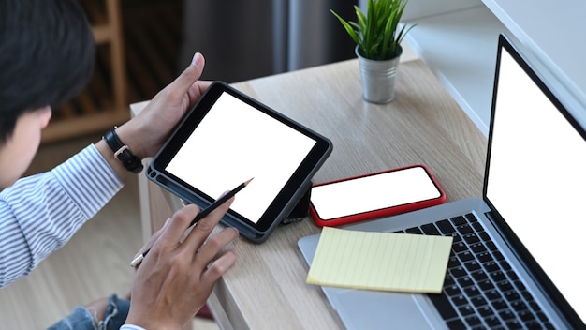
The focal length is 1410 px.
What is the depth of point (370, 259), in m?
1.647
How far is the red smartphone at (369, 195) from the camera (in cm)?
174.0
